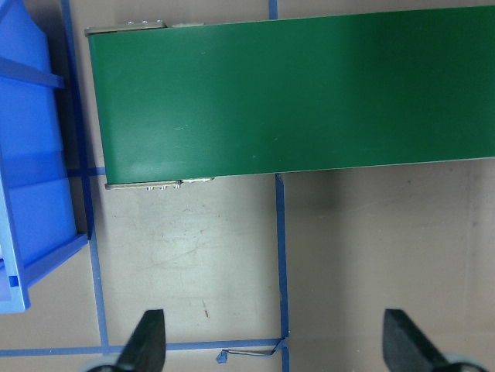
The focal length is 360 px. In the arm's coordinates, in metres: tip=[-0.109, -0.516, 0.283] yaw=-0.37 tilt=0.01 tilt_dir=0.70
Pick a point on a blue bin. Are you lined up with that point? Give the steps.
Blue bin: pixel (39, 235)
Spot straight below the gripper: (259, 209)
Gap right in the image ≈ -0.229 m
Gap up in the image ≈ -0.009 m
Image right, in the arm's axes = (cos(yaw), sin(yaw)) = (cos(-0.37), sin(-0.37)) = (0.932, -0.362)
Image up, in the arm's axes = (-sin(yaw), cos(yaw)) = (0.362, 0.932)
Move = gap right × image right + gap up × image up = -0.229 × (0.932, -0.362) + (-0.009) × (0.362, 0.932) = (-0.217, 0.075) m
Target = tip + move = (-0.109, -0.516) + (-0.217, 0.075) = (-0.326, -0.441) m
Distance to move = √((-0.217)² + 0.075²) = 0.230 m
Lined up (within 0.02 m)? 0.230 ≥ 0.02, so no
